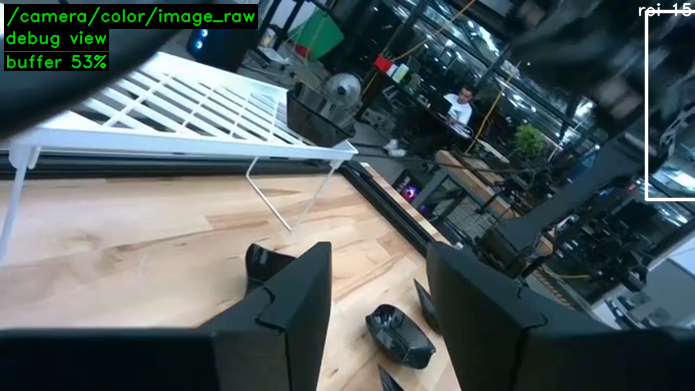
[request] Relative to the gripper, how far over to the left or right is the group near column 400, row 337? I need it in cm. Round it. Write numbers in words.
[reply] Right five centimetres.
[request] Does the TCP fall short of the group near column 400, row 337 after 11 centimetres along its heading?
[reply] Yes.
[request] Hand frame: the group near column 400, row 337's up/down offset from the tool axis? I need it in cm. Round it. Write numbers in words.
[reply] Down twenty-five centimetres.
